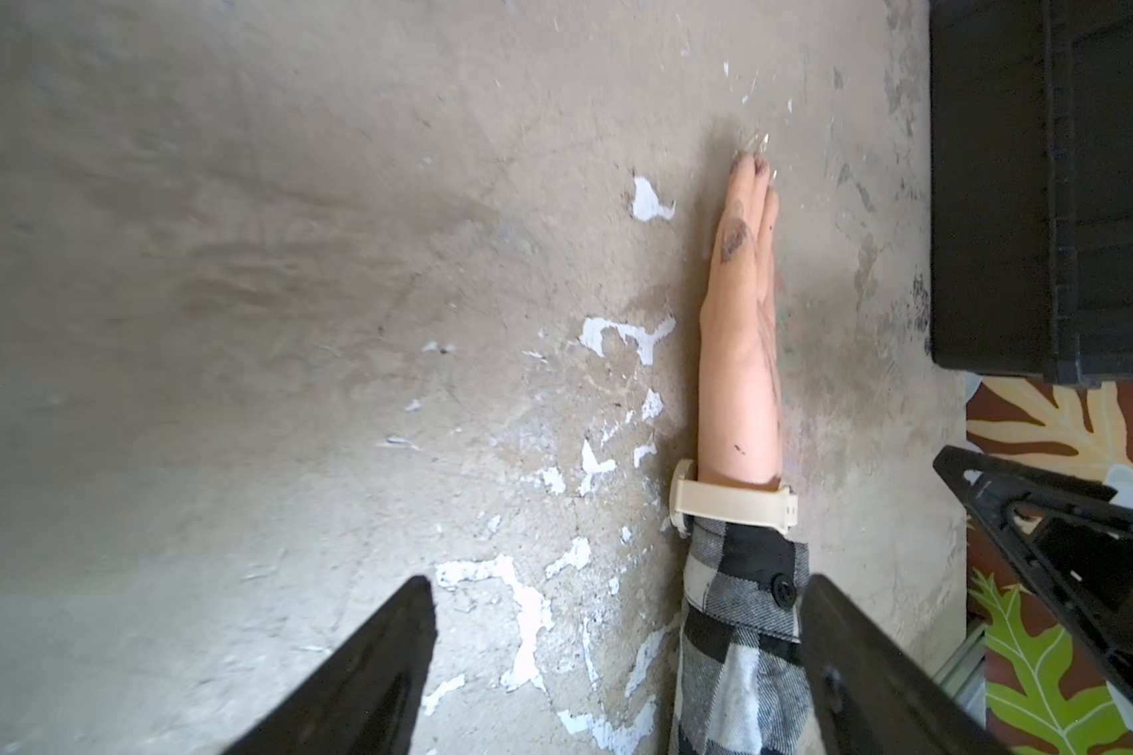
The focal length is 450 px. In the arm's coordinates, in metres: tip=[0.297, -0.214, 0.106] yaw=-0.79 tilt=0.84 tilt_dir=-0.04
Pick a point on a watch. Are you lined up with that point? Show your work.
Watch: at (731, 504)
Spot straight below the gripper: (462, 506)
Offset right in the image ≈ 0.108 m
Offset up in the image ≈ -0.009 m
Image right, in the arm's axes = (cos(yaw), sin(yaw)) = (cos(-0.79), sin(-0.79)) = (0.704, -0.710)
Image up, in the arm's axes = (-sin(yaw), cos(yaw)) = (0.710, 0.704)
Move = offset right * image right + offset up * image up = 0.108 * (0.704, -0.710) + (-0.009) * (0.710, 0.704) = (0.070, -0.083) m
Goal = tip + move = (0.297, -0.214) + (0.070, -0.083) = (0.367, -0.297) m
Distance to move = sqrt(0.070^2 + (-0.083)^2) = 0.109 m
Lined up (within 0.02 m)? 0.109 >= 0.02, so no
